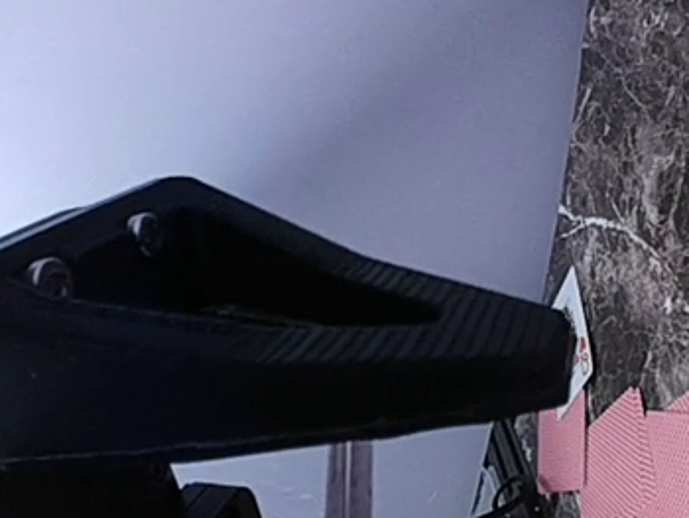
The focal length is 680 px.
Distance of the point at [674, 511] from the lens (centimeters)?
26.8
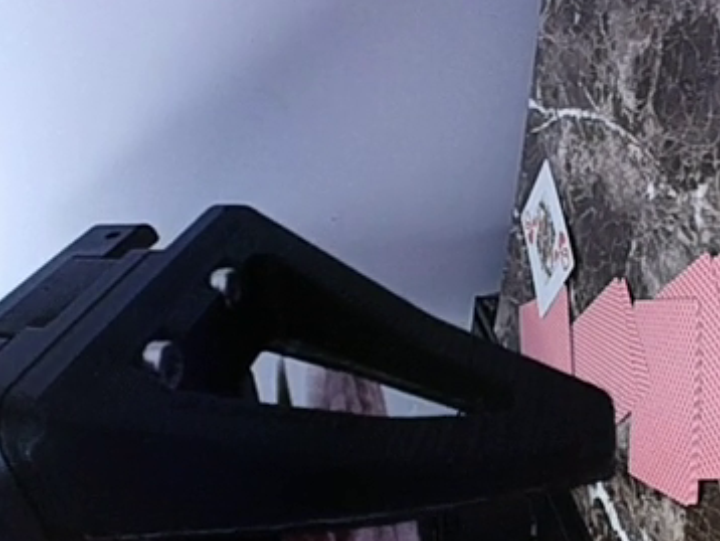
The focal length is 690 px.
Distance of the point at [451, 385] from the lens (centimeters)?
10.3
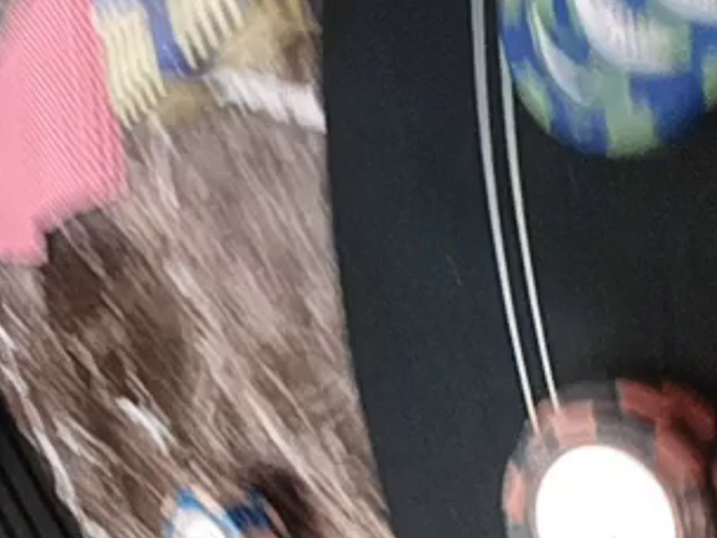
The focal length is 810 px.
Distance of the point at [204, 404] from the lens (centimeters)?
23.0
